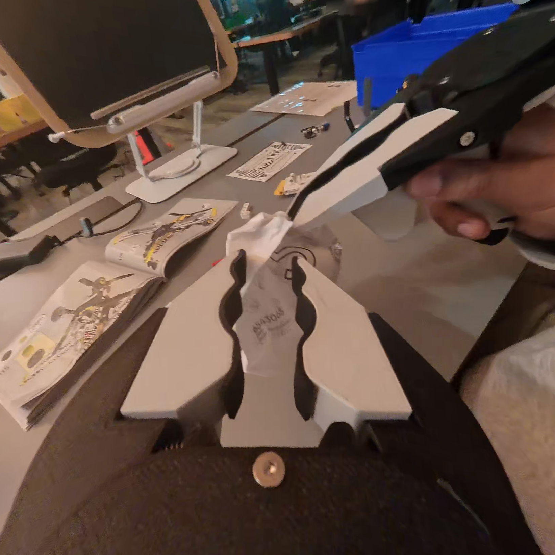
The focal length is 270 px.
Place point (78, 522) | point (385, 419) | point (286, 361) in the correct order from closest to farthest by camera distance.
1. point (78, 522)
2. point (385, 419)
3. point (286, 361)

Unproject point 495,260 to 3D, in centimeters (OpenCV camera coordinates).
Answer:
(20.3, -1.6, 25.6)

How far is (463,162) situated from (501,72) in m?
0.039

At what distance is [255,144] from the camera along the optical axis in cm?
60.8

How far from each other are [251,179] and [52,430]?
18.96 inches

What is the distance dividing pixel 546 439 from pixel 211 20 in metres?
0.682

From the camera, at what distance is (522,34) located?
0.426 ft

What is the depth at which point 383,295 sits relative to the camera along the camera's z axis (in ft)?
0.845

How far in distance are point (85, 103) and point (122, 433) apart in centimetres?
50.0

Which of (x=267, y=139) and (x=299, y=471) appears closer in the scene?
(x=299, y=471)

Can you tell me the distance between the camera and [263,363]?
15.6 cm

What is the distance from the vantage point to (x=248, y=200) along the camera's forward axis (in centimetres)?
44.3

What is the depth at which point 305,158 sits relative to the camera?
50.1cm

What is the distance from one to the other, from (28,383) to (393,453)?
1.157ft

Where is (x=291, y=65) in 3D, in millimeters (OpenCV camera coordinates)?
(224, -3505, 4590)

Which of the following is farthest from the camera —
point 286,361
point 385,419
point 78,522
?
point 286,361

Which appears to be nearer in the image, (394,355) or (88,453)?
(88,453)

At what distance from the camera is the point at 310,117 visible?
648mm

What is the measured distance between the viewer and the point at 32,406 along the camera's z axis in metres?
0.246

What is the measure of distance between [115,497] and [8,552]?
0.017 meters

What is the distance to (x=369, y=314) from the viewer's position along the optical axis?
94 mm

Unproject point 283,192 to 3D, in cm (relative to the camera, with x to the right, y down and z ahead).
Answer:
(0.9, -12.8, 41.2)
